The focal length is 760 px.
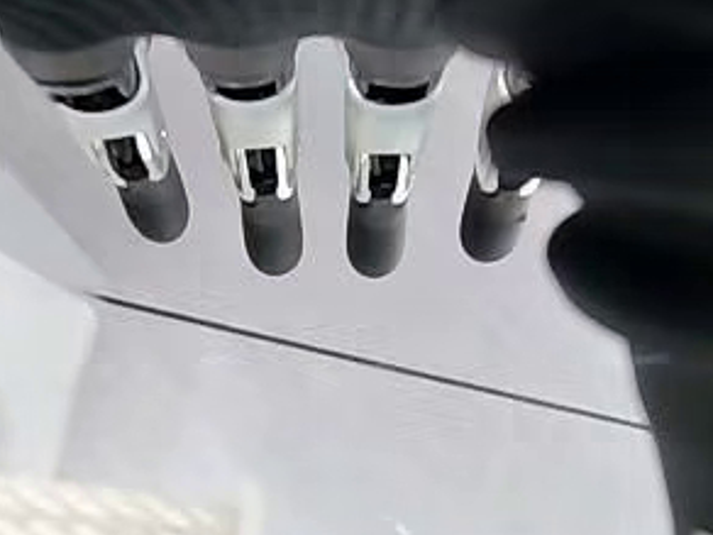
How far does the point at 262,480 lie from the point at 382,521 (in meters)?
0.145

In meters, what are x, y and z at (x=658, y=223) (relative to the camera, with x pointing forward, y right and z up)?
(0.079, 0.030, 0.004)

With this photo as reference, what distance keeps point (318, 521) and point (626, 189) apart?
77.9 centimetres

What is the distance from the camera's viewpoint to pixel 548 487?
876 millimetres

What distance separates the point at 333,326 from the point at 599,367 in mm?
324

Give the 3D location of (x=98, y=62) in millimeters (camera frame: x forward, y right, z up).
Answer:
(104, -34, 26)

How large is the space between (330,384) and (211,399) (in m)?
0.128

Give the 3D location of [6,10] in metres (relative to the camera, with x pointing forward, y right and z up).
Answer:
(0.090, -0.040, 0.029)

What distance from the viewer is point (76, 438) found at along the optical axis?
2.404 feet

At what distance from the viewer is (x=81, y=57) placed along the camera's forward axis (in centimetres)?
10.1

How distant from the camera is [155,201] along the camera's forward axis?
17.7cm

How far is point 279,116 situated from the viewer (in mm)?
170

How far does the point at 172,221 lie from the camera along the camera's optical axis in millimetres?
189

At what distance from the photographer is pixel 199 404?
766mm

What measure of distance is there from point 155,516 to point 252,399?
1.568 feet

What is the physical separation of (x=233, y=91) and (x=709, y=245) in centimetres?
9.9

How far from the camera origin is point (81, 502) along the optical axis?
30.0cm

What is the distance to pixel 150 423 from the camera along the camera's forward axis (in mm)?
753
